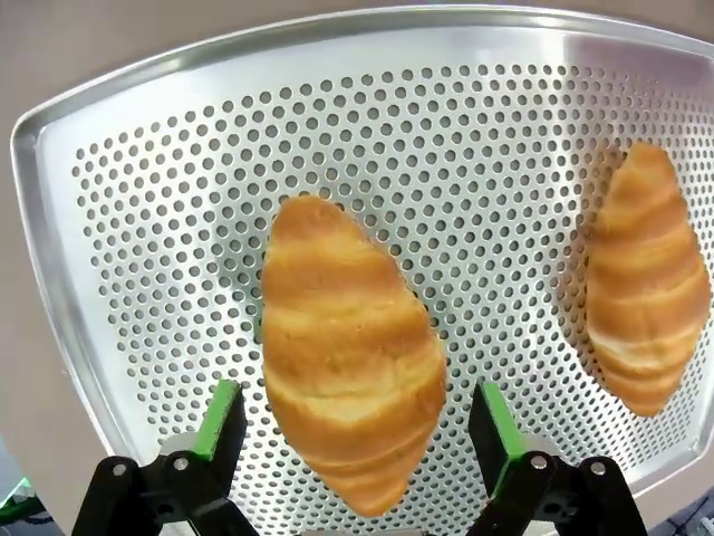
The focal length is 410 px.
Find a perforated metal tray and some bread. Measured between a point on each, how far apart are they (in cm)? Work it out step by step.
Perforated metal tray: at (470, 131), depth ≈ 15.6 cm
Bread: at (355, 363), depth ≈ 12.8 cm
Offset in the image plane ≈ 9.9 cm
Depth offset = 15.6 − 12.8 = 2.8 cm
Total distance = √(offset in the image plane² + depth offset²) = √(9.9² + 2.8²) = 10.3 cm
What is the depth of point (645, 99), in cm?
15.6
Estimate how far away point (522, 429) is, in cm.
19.6
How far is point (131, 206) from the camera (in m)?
0.152
